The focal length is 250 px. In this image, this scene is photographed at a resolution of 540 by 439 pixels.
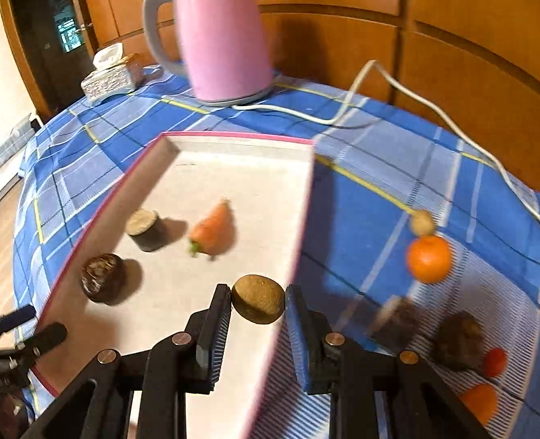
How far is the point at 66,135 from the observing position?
0.445 m

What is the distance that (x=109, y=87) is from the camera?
0.533m

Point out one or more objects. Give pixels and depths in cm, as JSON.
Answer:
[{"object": "pink kettle", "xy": [221, 34], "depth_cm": 28.9}, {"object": "short cut cylinder", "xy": [145, 230], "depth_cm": 19.1}, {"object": "pink-rimmed tray", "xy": [165, 140], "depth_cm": 28.4}, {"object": "kiwi", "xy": [257, 299], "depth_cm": 11.4}, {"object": "carrot", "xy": [211, 233], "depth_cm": 19.7}, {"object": "small tan fruit", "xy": [421, 222], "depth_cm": 19.9}]

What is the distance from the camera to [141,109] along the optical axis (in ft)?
1.443

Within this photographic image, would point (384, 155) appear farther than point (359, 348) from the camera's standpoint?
Yes

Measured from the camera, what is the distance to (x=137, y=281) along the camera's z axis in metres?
0.189

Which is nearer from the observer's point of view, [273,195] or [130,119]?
[273,195]

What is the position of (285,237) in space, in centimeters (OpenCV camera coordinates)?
(1.3, 1.5, 21.0)

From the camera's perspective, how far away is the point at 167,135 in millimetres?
284

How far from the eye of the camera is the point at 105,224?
212 millimetres

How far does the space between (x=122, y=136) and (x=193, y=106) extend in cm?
14.1

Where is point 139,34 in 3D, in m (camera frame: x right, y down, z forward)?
(-0.492, -0.721, 0.670)

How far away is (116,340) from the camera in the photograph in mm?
155

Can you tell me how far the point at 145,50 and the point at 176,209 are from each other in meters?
0.892

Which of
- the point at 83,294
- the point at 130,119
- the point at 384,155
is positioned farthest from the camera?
the point at 130,119

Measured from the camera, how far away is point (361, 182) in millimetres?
254

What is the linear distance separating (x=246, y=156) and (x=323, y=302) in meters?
0.178

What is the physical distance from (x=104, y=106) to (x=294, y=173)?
24.15 inches
